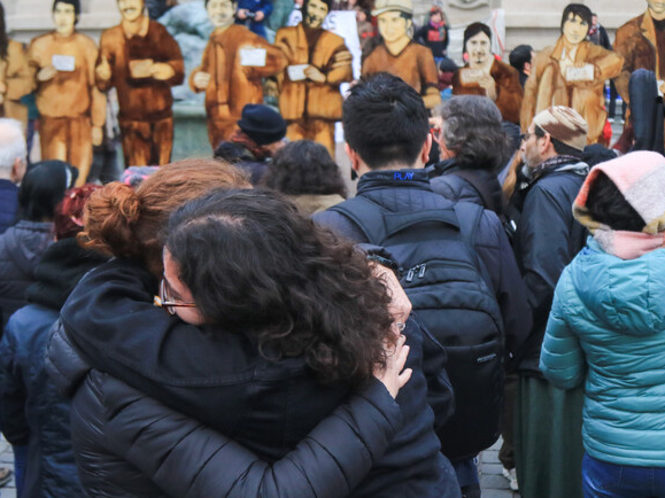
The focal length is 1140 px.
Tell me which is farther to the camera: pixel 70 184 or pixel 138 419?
pixel 70 184

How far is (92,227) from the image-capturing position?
2182 millimetres

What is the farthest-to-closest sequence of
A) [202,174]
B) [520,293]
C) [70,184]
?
[70,184] → [520,293] → [202,174]

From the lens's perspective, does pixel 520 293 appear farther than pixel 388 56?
No

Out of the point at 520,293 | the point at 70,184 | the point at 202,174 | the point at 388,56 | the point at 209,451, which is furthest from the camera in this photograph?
the point at 388,56

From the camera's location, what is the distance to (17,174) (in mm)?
5251

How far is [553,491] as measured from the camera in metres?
4.12

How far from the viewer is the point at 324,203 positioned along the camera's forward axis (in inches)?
182

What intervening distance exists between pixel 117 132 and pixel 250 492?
10.00 m

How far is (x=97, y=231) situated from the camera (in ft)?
7.14

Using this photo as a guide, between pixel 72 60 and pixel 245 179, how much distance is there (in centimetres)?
871

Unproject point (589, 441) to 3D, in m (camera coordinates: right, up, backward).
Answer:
(0.75, -0.56, -3.34)

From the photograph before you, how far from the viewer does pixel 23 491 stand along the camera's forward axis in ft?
10.9

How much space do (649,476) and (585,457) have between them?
263mm

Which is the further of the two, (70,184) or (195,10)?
(195,10)

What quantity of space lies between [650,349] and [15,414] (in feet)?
6.80

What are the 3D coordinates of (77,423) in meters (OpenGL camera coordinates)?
(-0.46, -0.31, -2.04)

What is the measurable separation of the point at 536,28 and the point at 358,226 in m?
12.7

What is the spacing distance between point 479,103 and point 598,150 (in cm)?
116

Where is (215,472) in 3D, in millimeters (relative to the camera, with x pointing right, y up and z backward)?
(-193, -367, -1870)

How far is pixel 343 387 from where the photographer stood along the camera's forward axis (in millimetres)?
1945

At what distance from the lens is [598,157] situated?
541cm

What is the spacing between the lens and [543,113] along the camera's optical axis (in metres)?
4.56
